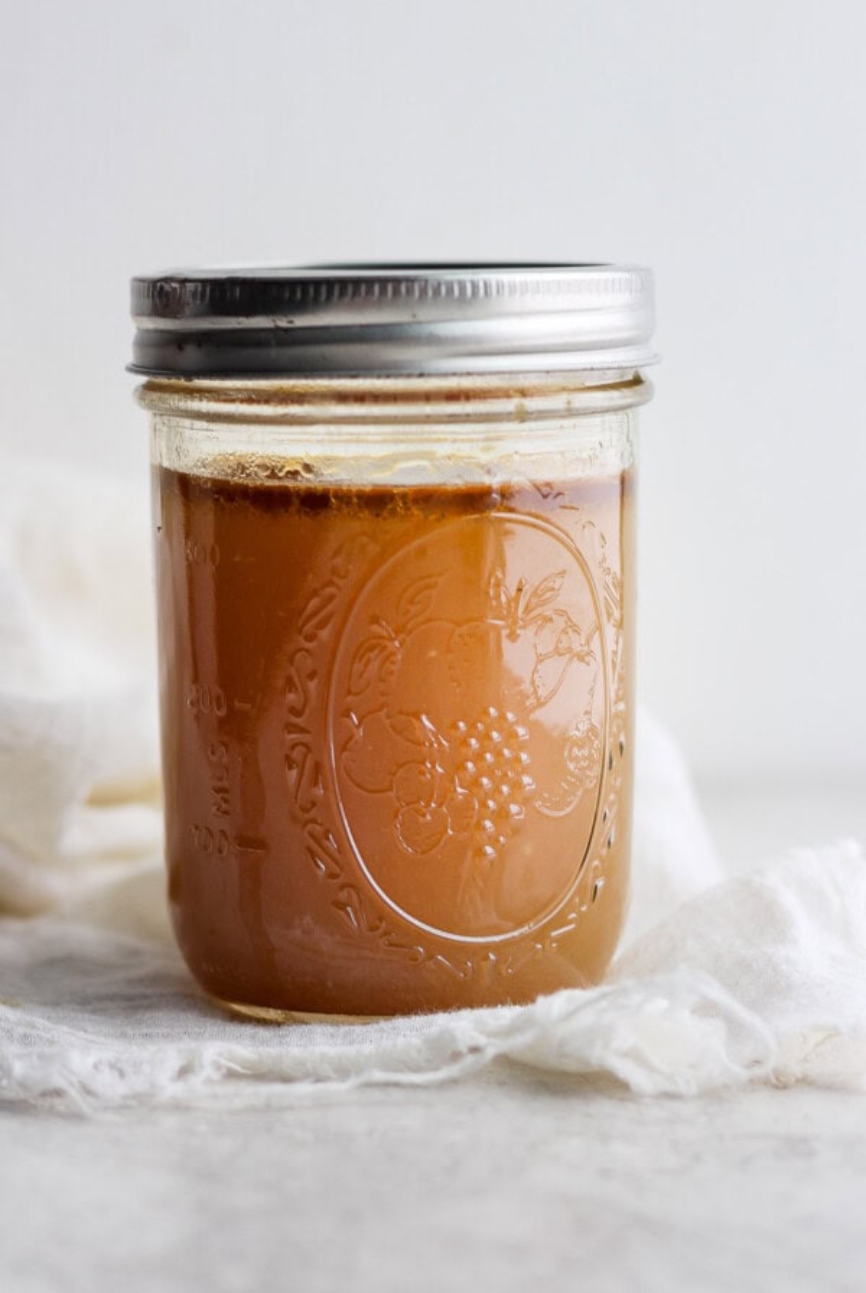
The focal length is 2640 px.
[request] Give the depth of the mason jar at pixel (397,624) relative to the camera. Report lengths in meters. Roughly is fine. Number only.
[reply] 0.45
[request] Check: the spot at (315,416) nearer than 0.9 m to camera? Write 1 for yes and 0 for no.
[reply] 1
